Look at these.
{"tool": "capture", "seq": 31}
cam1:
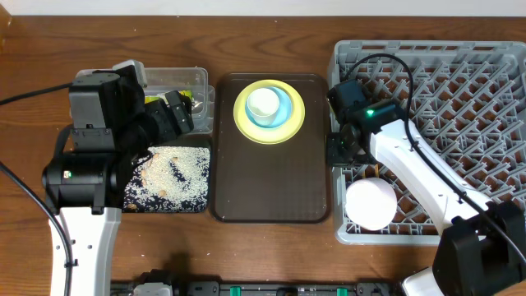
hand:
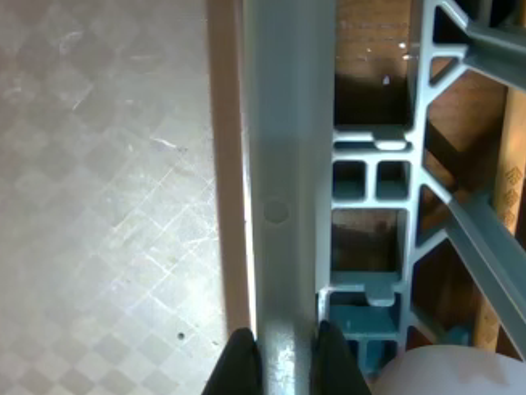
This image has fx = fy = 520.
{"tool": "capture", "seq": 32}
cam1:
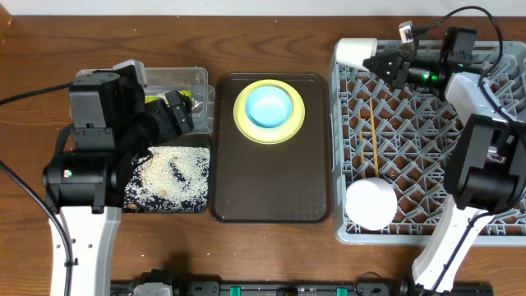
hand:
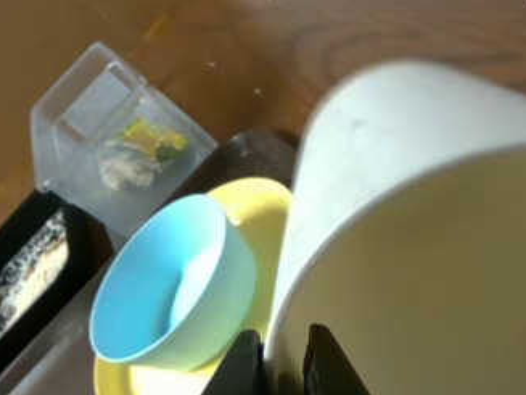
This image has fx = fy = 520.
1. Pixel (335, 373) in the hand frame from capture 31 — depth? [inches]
around 2.8 inches
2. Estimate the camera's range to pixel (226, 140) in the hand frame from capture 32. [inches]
around 20.2 inches
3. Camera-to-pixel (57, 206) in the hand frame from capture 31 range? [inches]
around 7.4 inches
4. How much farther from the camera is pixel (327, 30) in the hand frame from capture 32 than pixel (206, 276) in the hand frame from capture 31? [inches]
12.8 inches
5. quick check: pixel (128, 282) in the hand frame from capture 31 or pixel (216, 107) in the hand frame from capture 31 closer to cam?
pixel (216, 107) in the hand frame from capture 31
